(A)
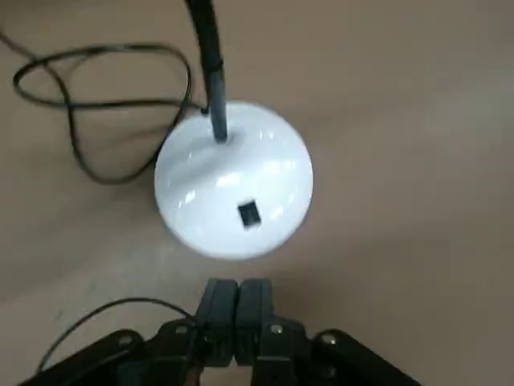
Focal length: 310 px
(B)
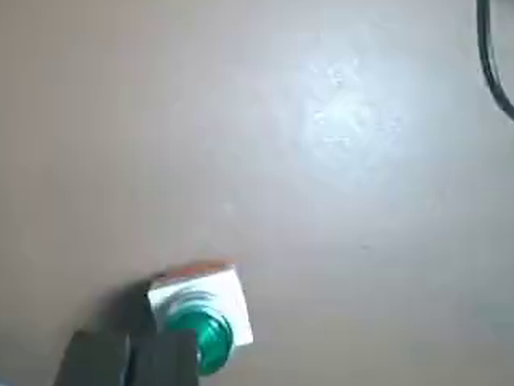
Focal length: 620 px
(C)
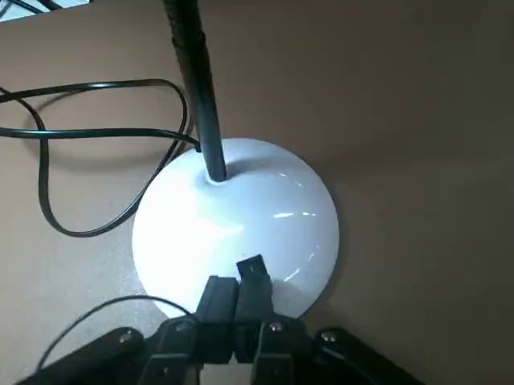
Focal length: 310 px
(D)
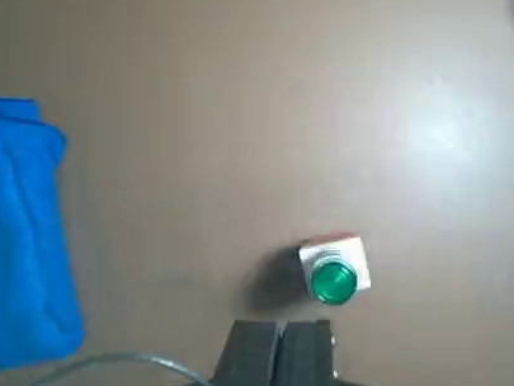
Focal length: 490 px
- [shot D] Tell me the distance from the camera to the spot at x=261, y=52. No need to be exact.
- The spot at x=261, y=52 sits about 0.33 m away.
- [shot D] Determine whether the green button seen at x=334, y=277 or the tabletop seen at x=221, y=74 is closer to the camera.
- The closer one is the green button.
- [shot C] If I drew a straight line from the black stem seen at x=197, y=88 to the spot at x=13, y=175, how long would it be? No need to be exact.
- I'd say 0.20 m.
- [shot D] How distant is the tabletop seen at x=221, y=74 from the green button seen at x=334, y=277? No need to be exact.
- roughly 0.16 m
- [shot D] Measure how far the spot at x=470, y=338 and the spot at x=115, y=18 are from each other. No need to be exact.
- The distance is about 0.32 m.
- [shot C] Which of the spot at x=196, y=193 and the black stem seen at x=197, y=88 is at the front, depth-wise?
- It looks like the black stem seen at x=197, y=88 is nearer.
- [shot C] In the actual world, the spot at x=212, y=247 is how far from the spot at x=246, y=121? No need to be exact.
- Roughly 0.11 m.
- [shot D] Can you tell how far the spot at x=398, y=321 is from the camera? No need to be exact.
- That's 0.33 m.
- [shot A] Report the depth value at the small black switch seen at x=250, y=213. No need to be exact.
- The small black switch seen at x=250, y=213 sits about 0.25 m away.
